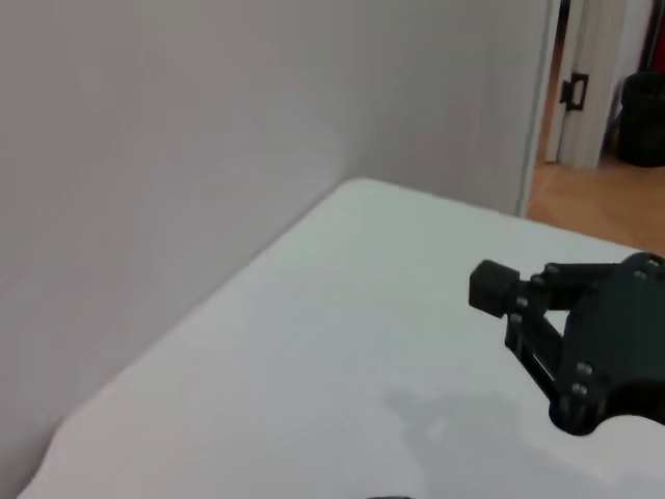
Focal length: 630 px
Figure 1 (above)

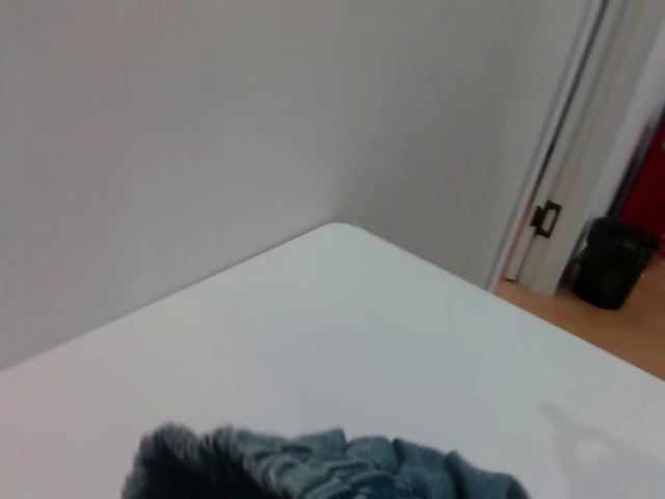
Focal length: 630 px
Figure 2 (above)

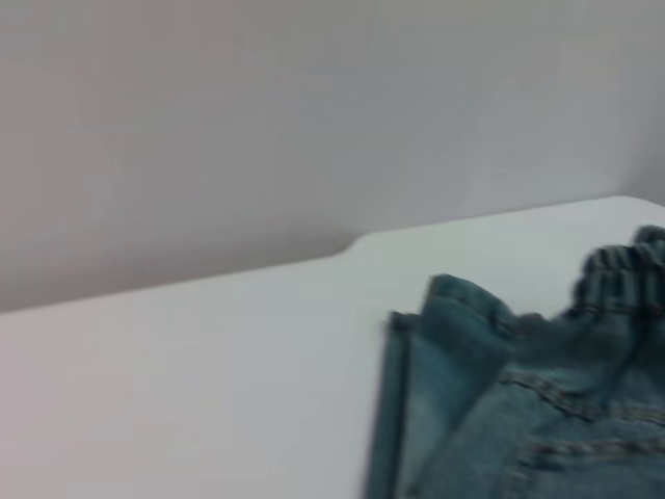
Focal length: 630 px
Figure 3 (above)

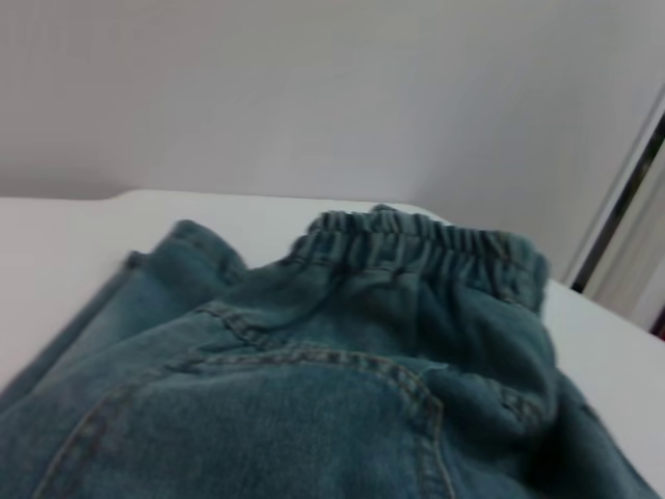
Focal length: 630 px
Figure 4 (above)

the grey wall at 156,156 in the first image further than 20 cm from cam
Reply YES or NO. YES.
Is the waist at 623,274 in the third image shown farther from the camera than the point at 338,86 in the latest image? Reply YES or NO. NO.
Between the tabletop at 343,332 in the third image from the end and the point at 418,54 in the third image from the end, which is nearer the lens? tabletop at 343,332 in the third image from the end
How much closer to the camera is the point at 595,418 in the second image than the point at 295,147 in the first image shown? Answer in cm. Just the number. 13
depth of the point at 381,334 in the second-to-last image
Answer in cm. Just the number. 34
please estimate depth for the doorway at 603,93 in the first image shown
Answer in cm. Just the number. 203
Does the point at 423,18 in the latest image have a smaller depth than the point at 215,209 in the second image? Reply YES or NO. NO.
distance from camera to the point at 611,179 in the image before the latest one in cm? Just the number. 70
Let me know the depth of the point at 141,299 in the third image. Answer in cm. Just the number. 34
